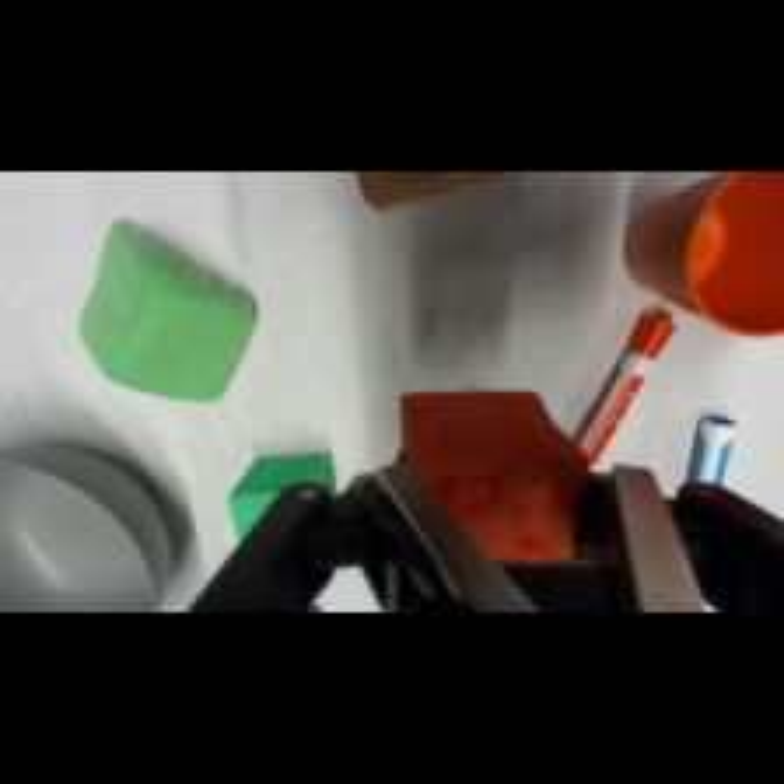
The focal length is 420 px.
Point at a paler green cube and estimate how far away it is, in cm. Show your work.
Pixel: (166, 334)
Opposite edges: (129, 385), (191, 260)
Span in the image = √((191 - 129)² + (385 - 260)²) = 140 px
True span ≈ 8.4 cm
Depth = focal length × true span / span in the image = 420 × 8.4 / 140 = 25.2 cm
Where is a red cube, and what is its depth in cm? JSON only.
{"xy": [491, 470], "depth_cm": 12.0}
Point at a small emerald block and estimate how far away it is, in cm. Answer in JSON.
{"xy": [281, 474], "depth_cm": 28.7}
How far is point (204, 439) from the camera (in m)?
0.31
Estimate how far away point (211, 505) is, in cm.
32.7
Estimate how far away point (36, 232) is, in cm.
26.9
